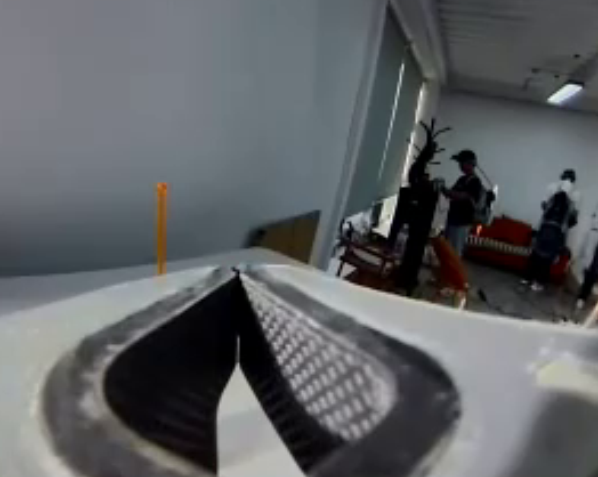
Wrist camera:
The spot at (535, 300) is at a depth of 4.45 m.
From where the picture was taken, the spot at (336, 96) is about 1.51 m away.
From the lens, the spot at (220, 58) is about 0.75 m away.
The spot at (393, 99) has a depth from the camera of 3.27 m.
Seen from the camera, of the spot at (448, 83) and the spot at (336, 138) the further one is the spot at (448, 83).
